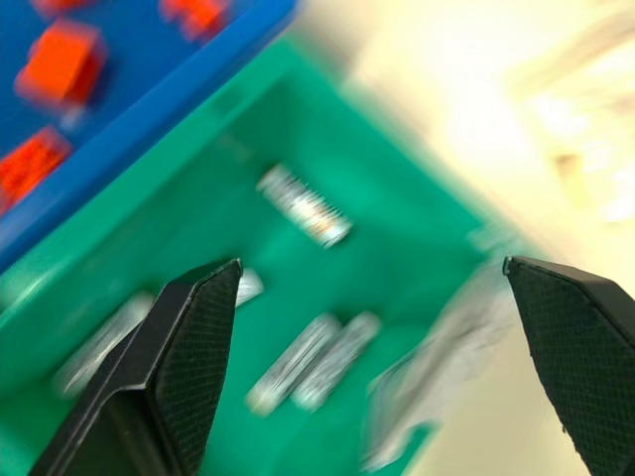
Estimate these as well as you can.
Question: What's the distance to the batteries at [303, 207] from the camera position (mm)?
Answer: 206 millimetres

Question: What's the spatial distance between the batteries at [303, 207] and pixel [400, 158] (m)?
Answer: 0.070 metres

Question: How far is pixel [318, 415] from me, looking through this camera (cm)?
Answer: 19.4 centimetres

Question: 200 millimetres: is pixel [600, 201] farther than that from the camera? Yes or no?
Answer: yes

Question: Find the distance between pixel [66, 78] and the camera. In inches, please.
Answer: 7.3 inches

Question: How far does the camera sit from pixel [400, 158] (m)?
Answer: 0.149 metres

